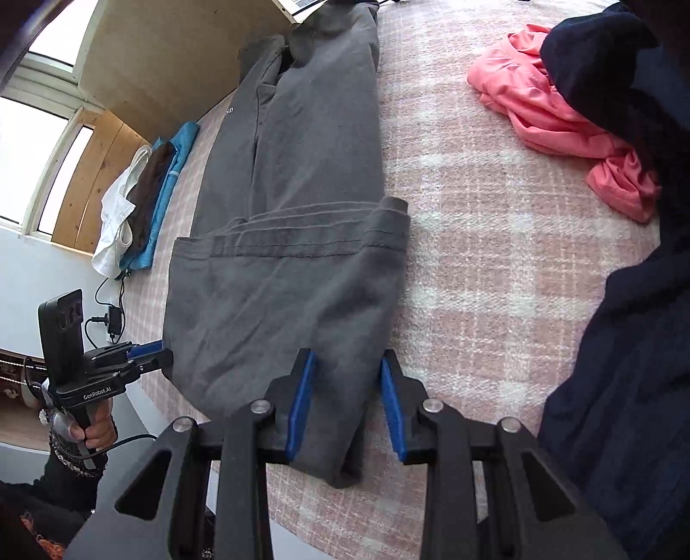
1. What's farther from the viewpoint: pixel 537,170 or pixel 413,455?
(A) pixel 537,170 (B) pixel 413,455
(A)
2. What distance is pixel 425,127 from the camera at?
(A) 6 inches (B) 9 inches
(A)
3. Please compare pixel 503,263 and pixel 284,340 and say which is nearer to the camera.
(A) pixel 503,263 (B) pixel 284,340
(A)
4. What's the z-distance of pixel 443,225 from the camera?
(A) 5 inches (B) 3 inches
(A)
